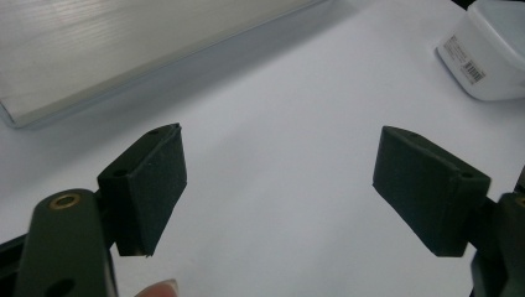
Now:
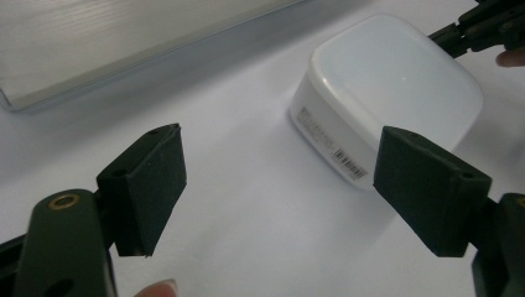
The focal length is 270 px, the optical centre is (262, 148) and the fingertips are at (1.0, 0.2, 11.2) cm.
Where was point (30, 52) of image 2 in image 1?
[32, 72]
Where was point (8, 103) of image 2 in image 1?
[11, 120]
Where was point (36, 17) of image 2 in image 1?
[37, 39]
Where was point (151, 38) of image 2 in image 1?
[149, 54]
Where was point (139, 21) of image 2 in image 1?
[136, 38]
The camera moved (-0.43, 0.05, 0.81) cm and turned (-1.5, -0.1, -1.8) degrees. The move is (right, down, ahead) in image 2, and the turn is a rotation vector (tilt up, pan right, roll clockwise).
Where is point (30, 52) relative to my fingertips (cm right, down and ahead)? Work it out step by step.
In image 1: (32, 72)
Lens distortion: small
With the camera's turn undone = (32, 72) rotated by (1.5, 0.1, 1.8) degrees = (34, 57)
Shift in y = 57 - 52 = 5 px, too small to triangulate
Estimated depth ≈ 19.0 cm
Right of the camera ≈ -16.5 cm
Down from the camera ≈ -6.9 cm
Offset = (right, down, depth) - fingertips = (-16.5, -6.9, 19.0) - (1.0, 0.2, 11.2) = (-17.5, -7.1, 7.8) cm
Between the fingers? no
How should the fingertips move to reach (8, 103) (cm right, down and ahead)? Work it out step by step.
In image 1: (11, 120)
Lens distortion: small
With the camera's turn undone = (11, 120) rotated by (1.5, 0.1, 1.8) degrees = (12, 105)
Shift in x = 12 - 8 = 4 px, too small to triangulate
Estimated depth ≈ 17.3 cm
Right of the camera ≈ -16.5 cm
Down from the camera ≈ -2.9 cm
Offset = (right, down, depth) - fingertips = (-16.5, -2.9, 17.3) - (1.0, 0.2, 11.2) = (-17.5, -3.1, 6.1) cm
Between the fingers? no
